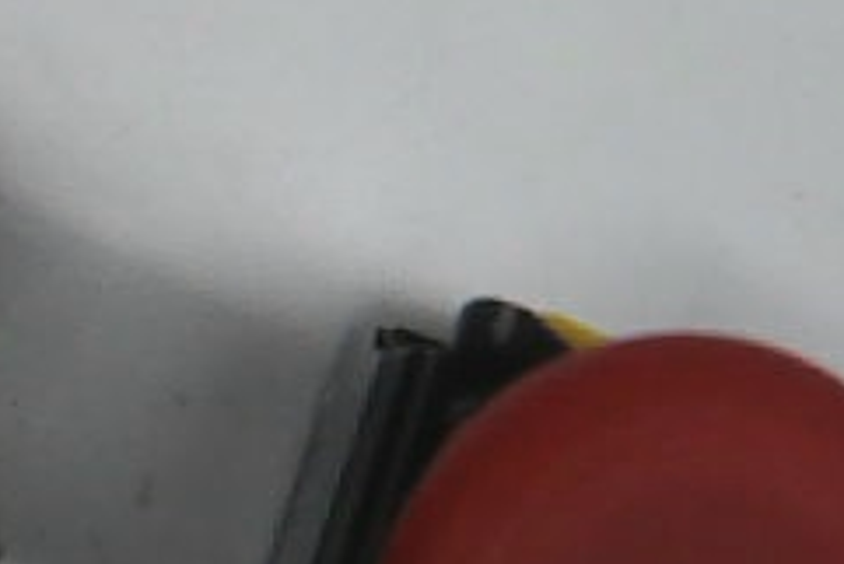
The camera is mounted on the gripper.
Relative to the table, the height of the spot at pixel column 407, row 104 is 0.0 cm.
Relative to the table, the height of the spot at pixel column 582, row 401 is 7.4 cm.
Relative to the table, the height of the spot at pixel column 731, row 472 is 7.6 cm.
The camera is 17.1 cm above the table.
